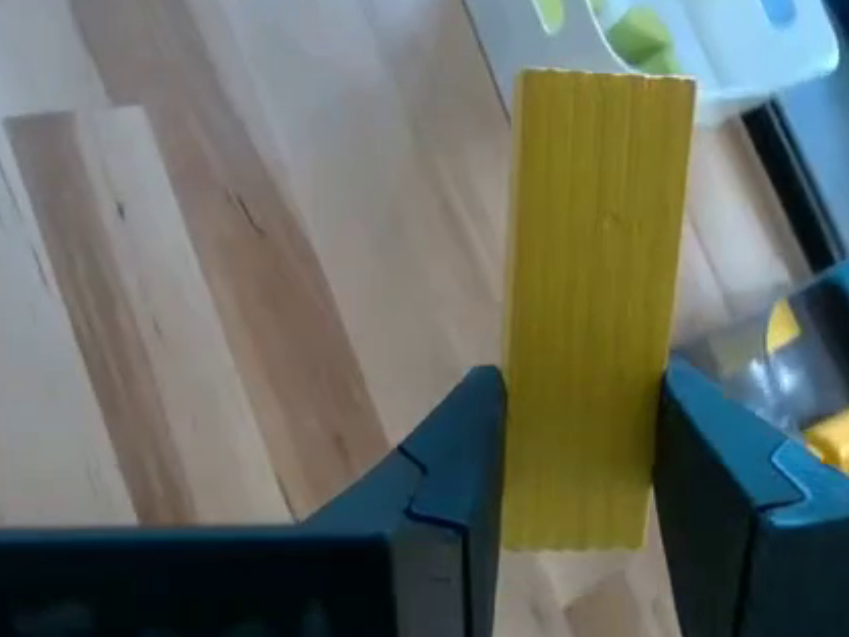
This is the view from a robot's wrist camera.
Do you know how wide the yellow bar block is?
2.4 cm
Report the depth value at the yellow bar block.
9.3 cm
wondering how long the yellow bar block is
7.1 cm
